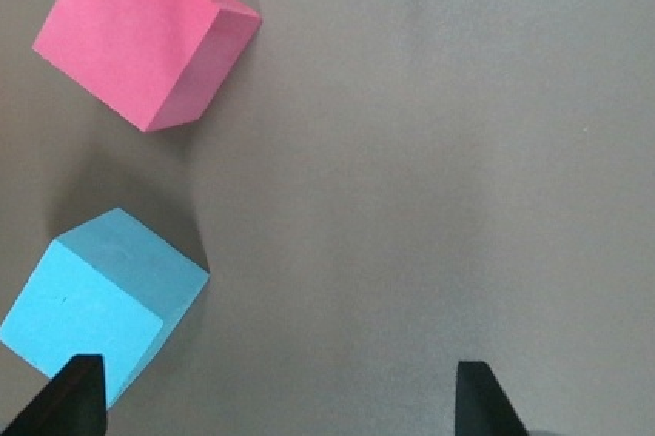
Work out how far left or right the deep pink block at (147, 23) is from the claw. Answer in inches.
2.2 in left

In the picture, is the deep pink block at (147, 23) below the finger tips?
no

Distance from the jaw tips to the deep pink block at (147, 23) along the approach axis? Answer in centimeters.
7.9 cm

